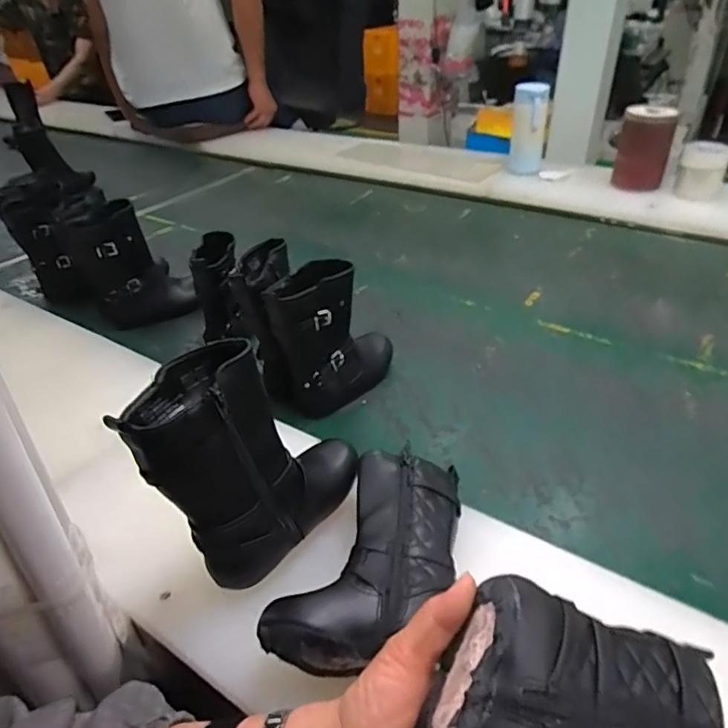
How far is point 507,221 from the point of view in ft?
3.889

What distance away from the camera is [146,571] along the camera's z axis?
47.6cm

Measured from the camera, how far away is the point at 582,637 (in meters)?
0.293

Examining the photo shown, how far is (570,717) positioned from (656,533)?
13.38 inches

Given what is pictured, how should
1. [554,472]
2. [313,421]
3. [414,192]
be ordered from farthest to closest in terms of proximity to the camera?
[414,192]
[313,421]
[554,472]

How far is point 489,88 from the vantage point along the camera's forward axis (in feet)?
6.975

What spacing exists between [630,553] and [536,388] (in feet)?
0.847

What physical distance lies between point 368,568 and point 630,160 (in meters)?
1.128

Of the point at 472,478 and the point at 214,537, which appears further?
the point at 472,478

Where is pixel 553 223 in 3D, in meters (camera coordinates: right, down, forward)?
(0.396, -0.295, 1.173)

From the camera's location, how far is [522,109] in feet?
4.103

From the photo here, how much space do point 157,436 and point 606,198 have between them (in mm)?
1137

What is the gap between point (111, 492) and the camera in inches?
20.22

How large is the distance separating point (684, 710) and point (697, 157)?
1.139 m

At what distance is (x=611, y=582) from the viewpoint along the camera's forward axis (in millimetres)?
458

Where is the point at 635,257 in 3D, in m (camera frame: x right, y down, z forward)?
(0.505, -0.198, 1.041)

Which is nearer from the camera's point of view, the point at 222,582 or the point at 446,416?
the point at 222,582

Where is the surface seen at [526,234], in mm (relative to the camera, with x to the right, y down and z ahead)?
(328, -262, 1129)

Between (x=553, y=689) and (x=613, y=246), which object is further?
(x=613, y=246)

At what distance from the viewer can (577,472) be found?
616 millimetres

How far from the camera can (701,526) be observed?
0.544 meters

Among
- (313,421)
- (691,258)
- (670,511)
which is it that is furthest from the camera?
(691,258)

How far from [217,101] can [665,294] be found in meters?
1.496
